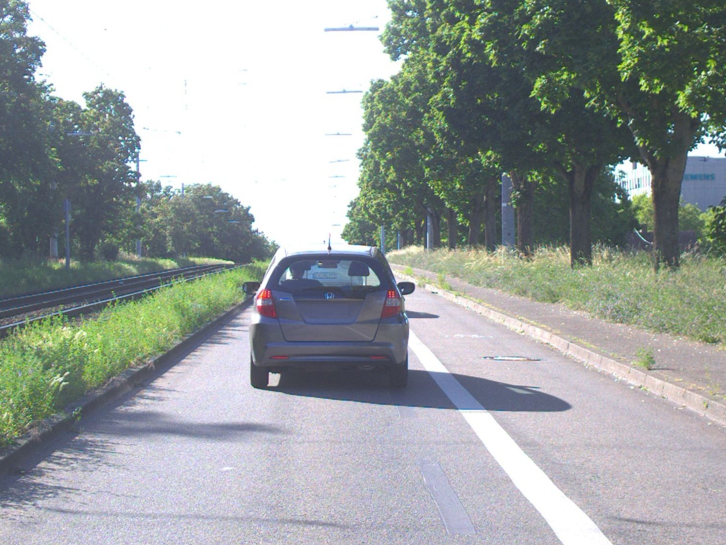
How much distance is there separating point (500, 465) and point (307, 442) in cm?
183

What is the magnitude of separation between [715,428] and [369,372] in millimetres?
4209

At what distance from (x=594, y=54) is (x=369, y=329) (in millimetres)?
18768

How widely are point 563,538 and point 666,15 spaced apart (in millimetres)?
13809

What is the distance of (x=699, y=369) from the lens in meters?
18.6

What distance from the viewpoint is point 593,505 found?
9.79 meters

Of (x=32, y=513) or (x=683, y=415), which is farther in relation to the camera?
(x=683, y=415)

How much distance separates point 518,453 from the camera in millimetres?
12273

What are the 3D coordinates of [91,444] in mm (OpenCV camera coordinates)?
(-2017, 1264, 12582)

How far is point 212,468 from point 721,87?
51.6 ft

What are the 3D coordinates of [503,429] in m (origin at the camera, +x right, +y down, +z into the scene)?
(1.14, 1.27, 13.82)

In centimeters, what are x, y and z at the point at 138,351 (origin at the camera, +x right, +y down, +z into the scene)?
(-244, 85, 1842)

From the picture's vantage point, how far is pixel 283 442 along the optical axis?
41.7 feet

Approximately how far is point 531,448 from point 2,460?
4.04 meters

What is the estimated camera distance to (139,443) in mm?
12698

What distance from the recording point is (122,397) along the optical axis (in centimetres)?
1570

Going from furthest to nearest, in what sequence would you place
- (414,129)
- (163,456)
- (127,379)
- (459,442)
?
1. (414,129)
2. (127,379)
3. (459,442)
4. (163,456)

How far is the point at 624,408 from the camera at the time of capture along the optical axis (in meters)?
16.1

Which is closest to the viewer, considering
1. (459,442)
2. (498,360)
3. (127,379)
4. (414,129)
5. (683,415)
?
(459,442)

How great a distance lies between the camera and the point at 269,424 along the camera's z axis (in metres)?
14.0

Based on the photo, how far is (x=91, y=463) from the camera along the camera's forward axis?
37.8 feet

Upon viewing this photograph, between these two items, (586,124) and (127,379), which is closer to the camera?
(127,379)
